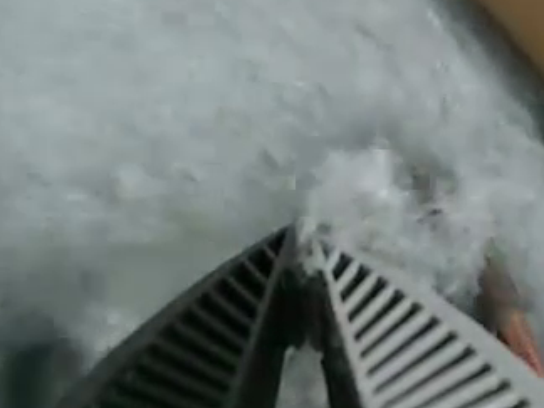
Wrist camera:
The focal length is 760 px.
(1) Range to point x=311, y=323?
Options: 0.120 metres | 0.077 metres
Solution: 0.120 metres
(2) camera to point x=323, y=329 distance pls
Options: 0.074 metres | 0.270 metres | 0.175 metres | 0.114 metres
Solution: 0.114 metres
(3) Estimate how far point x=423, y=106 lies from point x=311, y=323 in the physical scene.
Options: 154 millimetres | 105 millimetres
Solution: 154 millimetres
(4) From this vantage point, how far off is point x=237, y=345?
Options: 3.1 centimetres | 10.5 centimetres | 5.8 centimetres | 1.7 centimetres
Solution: 10.5 centimetres
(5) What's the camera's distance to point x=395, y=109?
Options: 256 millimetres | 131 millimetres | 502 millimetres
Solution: 256 millimetres
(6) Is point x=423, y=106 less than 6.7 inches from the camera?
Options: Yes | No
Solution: No
